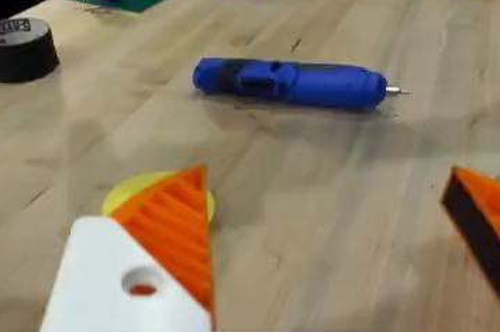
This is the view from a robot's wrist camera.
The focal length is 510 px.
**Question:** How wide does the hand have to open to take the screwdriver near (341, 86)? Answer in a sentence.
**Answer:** The physical width of the screwdriver near (341, 86) comes out to 4.2 centimeters.

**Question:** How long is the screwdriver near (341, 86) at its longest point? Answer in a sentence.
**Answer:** At full length, the screwdriver near (341, 86) measures close to 23.9 centimeters.

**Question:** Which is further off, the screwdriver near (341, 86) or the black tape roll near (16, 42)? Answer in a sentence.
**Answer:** Of the two, the screwdriver near (341, 86) and the black tape roll near (16, 42), the farther is the black tape roll.

